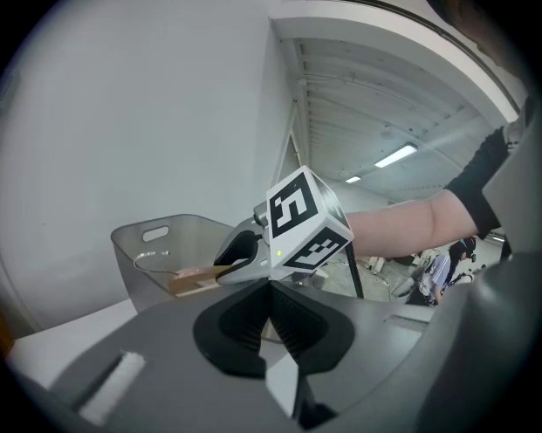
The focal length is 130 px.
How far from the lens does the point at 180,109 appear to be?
34.7 centimetres

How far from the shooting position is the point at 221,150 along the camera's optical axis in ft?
2.119

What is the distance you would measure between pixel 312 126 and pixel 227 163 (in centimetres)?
251.2

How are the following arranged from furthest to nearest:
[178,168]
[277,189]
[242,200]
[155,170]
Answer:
1. [242,200]
2. [178,168]
3. [155,170]
4. [277,189]

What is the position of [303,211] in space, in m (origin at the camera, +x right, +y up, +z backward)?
(0.026, 0.004, -0.104)

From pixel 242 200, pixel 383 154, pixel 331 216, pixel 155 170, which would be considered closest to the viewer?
pixel 331 216

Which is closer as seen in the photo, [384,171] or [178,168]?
[178,168]

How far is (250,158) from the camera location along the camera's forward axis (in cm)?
98.1

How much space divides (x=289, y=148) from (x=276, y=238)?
322.3 centimetres

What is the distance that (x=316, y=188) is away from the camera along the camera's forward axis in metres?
0.104

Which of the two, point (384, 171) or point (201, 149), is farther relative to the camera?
point (384, 171)

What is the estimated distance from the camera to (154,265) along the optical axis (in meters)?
0.263

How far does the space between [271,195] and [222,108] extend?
69.1 centimetres

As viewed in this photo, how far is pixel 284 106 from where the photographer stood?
4.100ft

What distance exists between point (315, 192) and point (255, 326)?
0.369ft

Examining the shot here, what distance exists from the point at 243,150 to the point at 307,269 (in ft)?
3.010

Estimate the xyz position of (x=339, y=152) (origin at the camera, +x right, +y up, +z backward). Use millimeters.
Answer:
(1778, 1674, -3029)

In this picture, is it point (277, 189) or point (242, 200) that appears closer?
point (277, 189)

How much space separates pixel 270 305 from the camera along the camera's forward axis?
9.7 centimetres

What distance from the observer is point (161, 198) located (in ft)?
1.341

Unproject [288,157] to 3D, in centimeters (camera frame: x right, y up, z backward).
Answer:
(42.1, 141.3, -298.8)

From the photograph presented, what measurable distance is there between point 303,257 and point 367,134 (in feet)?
9.776

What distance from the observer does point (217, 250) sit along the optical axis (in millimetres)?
383
